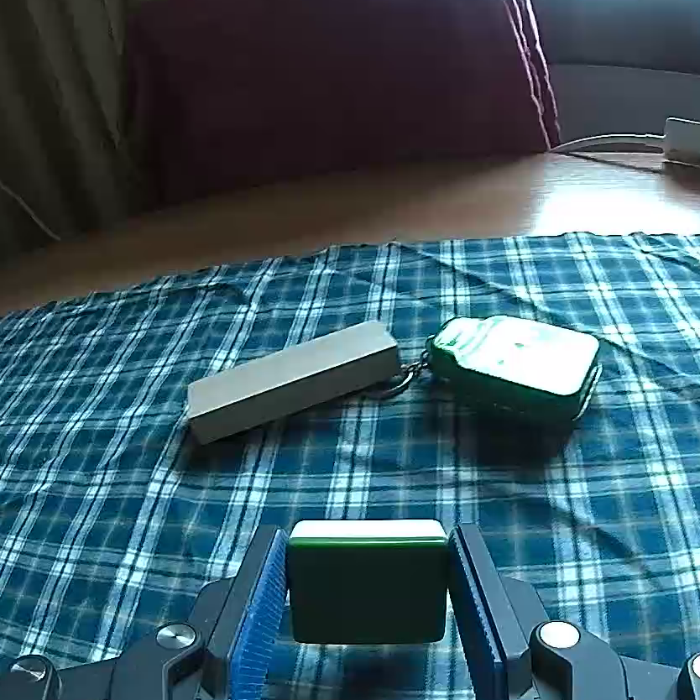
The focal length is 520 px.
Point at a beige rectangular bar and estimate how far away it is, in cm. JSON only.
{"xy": [291, 379], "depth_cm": 20.2}
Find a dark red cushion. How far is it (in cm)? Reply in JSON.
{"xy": [335, 57], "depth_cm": 40.6}
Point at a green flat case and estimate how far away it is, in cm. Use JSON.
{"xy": [516, 363], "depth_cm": 18.4}
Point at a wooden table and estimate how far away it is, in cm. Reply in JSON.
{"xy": [580, 190], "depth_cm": 34.1}
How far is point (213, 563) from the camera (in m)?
0.167
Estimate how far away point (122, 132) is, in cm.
50.7
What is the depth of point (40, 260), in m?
0.458
